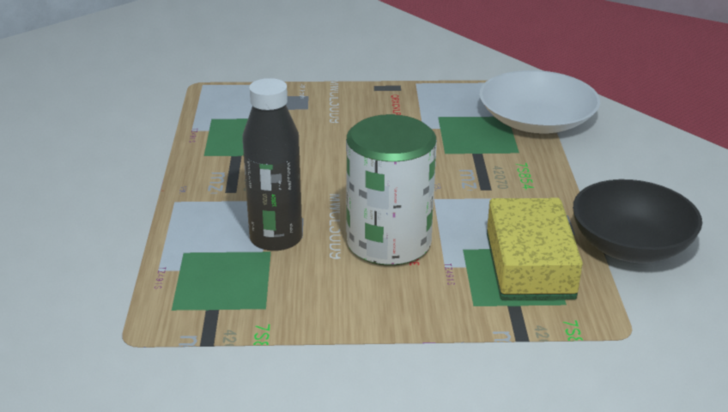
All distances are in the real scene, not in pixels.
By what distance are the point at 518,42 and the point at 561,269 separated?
2545 mm

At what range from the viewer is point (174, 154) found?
1.00m

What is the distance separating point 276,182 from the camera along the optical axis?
82.5 cm

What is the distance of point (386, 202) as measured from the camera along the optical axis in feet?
2.65

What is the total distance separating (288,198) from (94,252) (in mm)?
177

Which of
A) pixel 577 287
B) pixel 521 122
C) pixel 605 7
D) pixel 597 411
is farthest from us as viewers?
pixel 605 7

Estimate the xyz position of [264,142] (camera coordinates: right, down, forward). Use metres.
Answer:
(-0.080, -0.051, 0.807)

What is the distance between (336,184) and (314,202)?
3.6cm

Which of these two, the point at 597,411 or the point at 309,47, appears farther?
the point at 309,47

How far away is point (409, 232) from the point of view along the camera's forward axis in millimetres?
827

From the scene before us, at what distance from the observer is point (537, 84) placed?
3.608 feet

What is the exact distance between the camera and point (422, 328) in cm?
77.9

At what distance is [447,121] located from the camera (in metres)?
1.06

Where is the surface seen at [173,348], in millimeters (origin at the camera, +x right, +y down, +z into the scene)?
(-145, 109, 759)

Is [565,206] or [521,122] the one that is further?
[521,122]

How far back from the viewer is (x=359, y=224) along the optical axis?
83.1 cm

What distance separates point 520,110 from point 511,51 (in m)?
2.17
